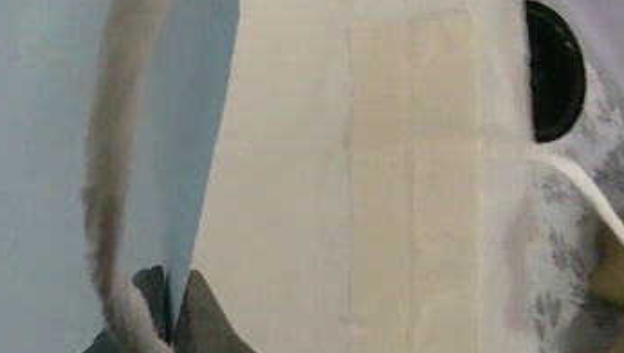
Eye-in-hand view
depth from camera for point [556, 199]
0.612 m.
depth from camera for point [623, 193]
0.658 m.
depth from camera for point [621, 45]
0.662 m.
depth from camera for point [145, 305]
0.119 m.
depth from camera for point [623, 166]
0.663 m.
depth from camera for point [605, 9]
0.646 m.
